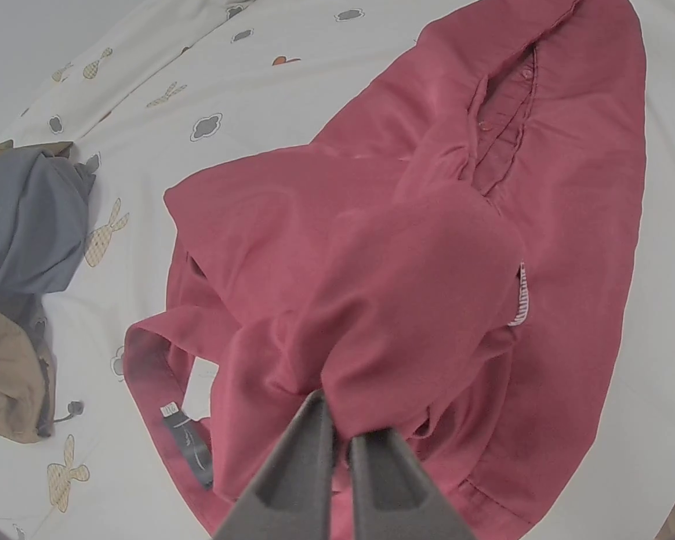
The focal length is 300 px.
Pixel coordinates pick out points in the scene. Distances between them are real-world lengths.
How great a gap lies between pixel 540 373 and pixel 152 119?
1.687 ft

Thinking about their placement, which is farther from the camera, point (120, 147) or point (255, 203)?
point (120, 147)

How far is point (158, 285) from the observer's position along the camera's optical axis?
0.23 metres

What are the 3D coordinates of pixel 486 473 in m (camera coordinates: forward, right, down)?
(0.121, 0.070, 0.099)

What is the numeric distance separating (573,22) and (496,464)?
43.2 cm

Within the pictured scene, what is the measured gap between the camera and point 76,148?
0.42m

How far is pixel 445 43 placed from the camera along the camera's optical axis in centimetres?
21.9

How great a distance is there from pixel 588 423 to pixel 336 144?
243 millimetres

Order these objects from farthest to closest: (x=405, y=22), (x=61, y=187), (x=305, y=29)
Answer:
1. (x=305, y=29)
2. (x=405, y=22)
3. (x=61, y=187)

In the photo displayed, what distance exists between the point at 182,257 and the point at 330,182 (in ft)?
0.45

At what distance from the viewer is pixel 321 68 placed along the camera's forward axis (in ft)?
0.98

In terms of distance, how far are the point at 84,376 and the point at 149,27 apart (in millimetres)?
631

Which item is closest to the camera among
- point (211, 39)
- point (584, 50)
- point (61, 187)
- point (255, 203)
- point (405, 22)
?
point (255, 203)

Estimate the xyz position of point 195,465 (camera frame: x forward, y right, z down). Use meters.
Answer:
(0.155, -0.085, 0.119)

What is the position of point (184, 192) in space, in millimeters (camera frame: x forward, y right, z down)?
(196, -110, -54)

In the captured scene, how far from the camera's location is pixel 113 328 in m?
0.23

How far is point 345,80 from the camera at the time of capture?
0.28 metres

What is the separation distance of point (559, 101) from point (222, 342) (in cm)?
30.8

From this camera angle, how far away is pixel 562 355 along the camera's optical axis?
12.7 cm

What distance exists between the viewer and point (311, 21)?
0.37 metres

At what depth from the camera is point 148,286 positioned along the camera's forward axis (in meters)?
0.24

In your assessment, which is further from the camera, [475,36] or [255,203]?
[475,36]

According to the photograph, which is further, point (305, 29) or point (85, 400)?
point (305, 29)
